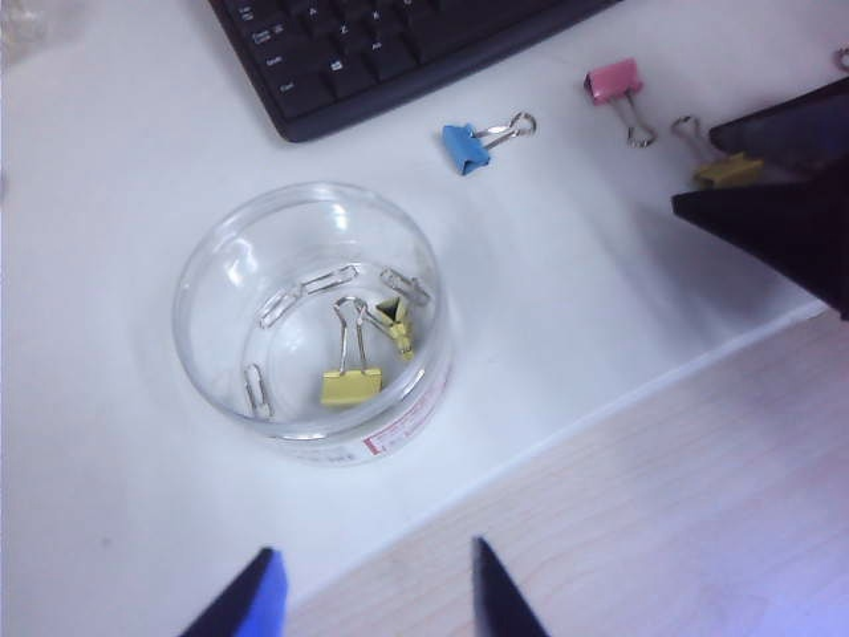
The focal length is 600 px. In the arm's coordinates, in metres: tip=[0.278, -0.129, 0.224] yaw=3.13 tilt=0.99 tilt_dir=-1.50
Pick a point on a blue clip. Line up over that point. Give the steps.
Blue clip: pixel (470, 153)
Spot straight below the gripper: (463, 612)
Offset right in the image: about 0.009 m
Offset up in the image: about 0.207 m
Image right, in the arm's axes = (cos(yaw), sin(yaw)) = (cos(3.13), sin(3.13)) = (-1.000, 0.012)
Image up, in the arm's axes = (-sin(yaw), cos(yaw)) = (-0.012, -1.000)
Move = offset right * image right + offset up * image up = 0.009 * (-1.000, 0.012) + 0.207 * (-0.012, -1.000) = (-0.011, -0.207) m
Target = tip + move = (0.278, -0.129) + (-0.011, -0.207) = (0.267, -0.336) m
Length of the move = sqrt((-0.011)^2 + (-0.207)^2) = 0.207 m
Lined up to begin with (within 0.02 m)? 0.207 >= 0.02, so no
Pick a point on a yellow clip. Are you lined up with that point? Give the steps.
Yellow clip: pixel (738, 169)
Spot straight below the gripper: (463, 612)
Offset right in the image: about 0.137 m
Offset up in the image: about 0.192 m
Image right, in the arm's axes = (cos(yaw), sin(yaw)) = (cos(3.13), sin(3.13)) = (-1.000, 0.012)
Image up, in the arm's axes = (-sin(yaw), cos(yaw)) = (-0.012, -1.000)
Move = offset right * image right + offset up * image up = 0.137 * (-1.000, 0.012) + 0.192 * (-0.012, -1.000) = (-0.139, -0.190) m
Target = tip + move = (0.278, -0.129) + (-0.139, -0.190) = (0.139, -0.319) m
Length of the move = sqrt((-0.139)^2 + (-0.190)^2) = 0.235 m
Lined up (within 0.02 m)? 0.235 >= 0.02, so no
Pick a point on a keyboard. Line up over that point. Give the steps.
Keyboard: pixel (328, 63)
Spot straight below the gripper: (463, 612)
Offset right in the image: about -0.065 m
Offset up in the image: about 0.254 m
Image right, in the arm's axes = (cos(yaw), sin(yaw)) = (cos(3.13), sin(3.13)) = (-1.000, 0.012)
Image up, in the arm's axes = (-sin(yaw), cos(yaw)) = (-0.012, -1.000)
Move = offset right * image right + offset up * image up = -0.065 * (-1.000, 0.012) + 0.254 * (-0.012, -1.000) = (0.062, -0.255) m
Target = tip + move = (0.278, -0.129) + (0.062, -0.255) = (0.340, -0.384) m
Length of the move = sqrt(0.062^2 + (-0.255)^2) = 0.262 m
Lined up to begin with (within 0.02 m)? 0.262 >= 0.02, so no
